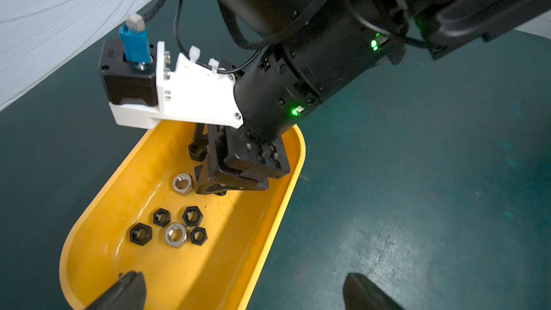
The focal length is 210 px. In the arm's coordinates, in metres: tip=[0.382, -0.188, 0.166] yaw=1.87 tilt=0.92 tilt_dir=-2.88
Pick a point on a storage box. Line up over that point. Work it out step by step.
Storage box: pixel (207, 293)
Going straight down, the gripper lands at: (238, 278)
Error right in the picture: about -0.034 m
Error up in the picture: about -0.014 m
Picture right, in the arm's axes = (cos(yaw), sin(yaw)) = (cos(1.87), sin(1.87)) = (-0.295, 0.956)
Picture up, in the arm's axes = (-sin(yaw), cos(yaw)) = (-0.956, -0.295)
Move = error right * picture right + error up * picture up = -0.034 * (-0.295, 0.956) + (-0.014) * (-0.956, -0.295) = (0.023, -0.028) m
Goal = tip + move = (0.382, -0.188) + (0.023, -0.028) = (0.405, -0.216) m
Length of the move = sqrt(0.023^2 + (-0.028)^2) = 0.036 m
Lined up to begin with (within 0.02 m)? 0.036 >= 0.02, so no
